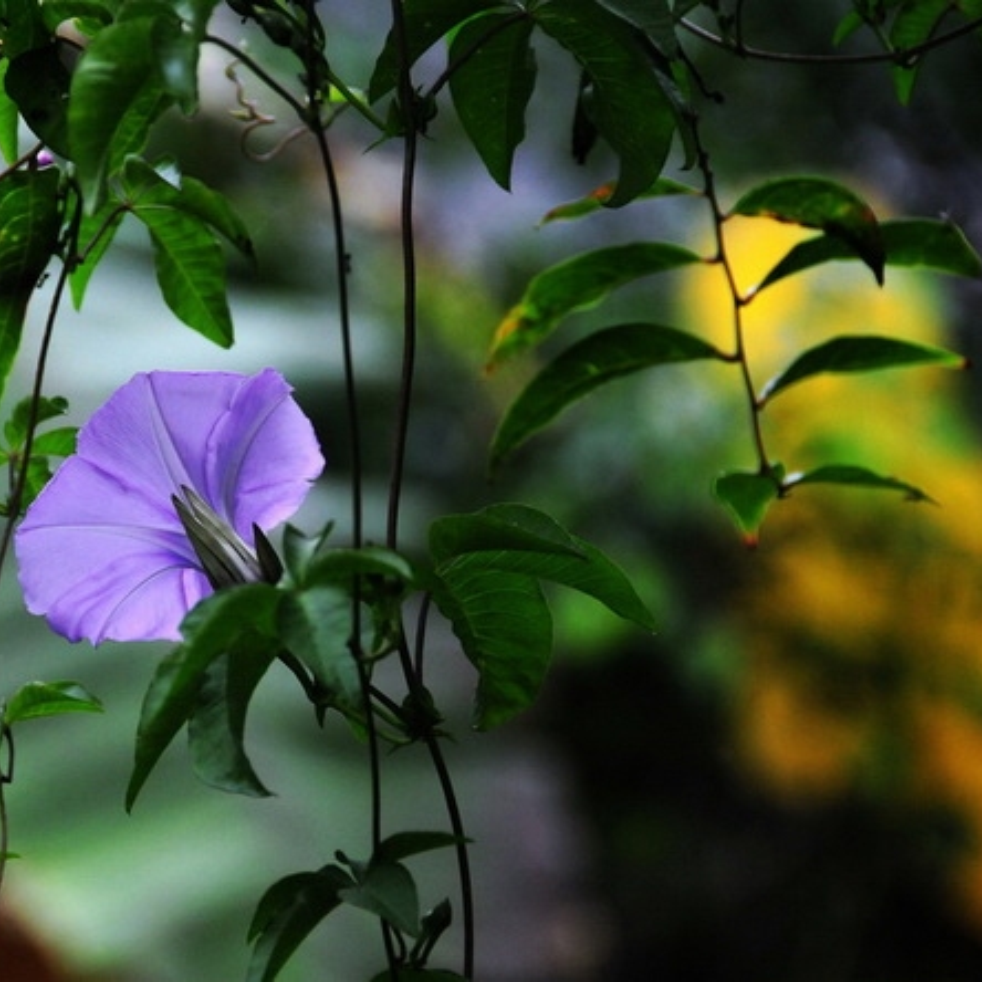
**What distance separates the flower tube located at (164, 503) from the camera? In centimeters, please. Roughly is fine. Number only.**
56

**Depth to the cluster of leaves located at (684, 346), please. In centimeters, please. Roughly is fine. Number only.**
62

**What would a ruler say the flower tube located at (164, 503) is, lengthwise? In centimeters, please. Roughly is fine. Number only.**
7

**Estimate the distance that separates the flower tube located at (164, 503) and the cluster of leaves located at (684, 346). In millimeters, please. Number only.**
135

